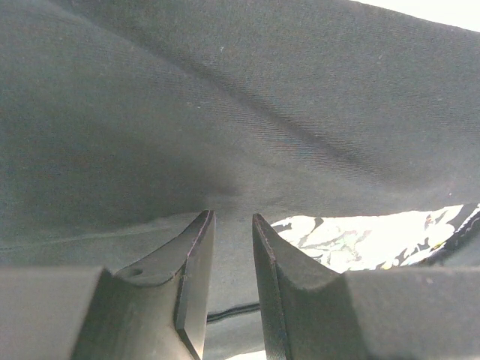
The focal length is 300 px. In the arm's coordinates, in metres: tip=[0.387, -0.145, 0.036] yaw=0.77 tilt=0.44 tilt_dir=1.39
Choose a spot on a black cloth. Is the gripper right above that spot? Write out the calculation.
Black cloth: at (151, 112)
Spot straight below the gripper: (221, 199)
Gap right in the image ≈ -0.029 m
Gap up in the image ≈ 0.056 m
Image right, in the arm's axes = (cos(yaw), sin(yaw)) = (cos(0.77), sin(0.77)) = (0.718, 0.696)
Image up, in the arm's axes = (-sin(yaw), cos(yaw)) = (-0.696, 0.718)
Move = gap right × image right + gap up × image up = -0.029 × (0.718, 0.696) + 0.056 × (-0.696, 0.718) = (-0.060, 0.020) m
Target = tip + move = (0.387, -0.145) + (-0.060, 0.020) = (0.327, -0.125) m
Distance to move = √((-0.060)² + 0.020²) = 0.063 m
Lined up (within 0.02 m)? 0.063 ≥ 0.02, so no
